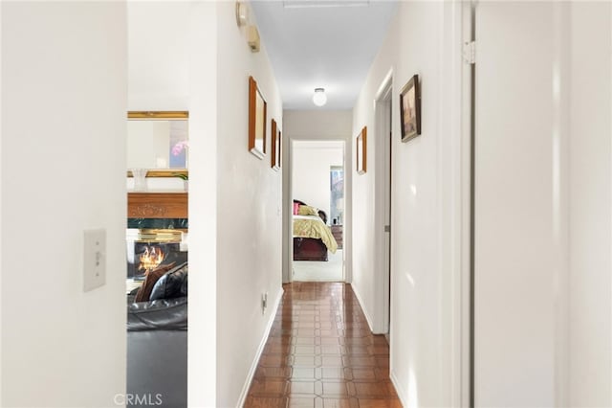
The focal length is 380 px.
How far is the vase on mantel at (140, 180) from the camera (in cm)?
452.0
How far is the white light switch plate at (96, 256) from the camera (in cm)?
71.3
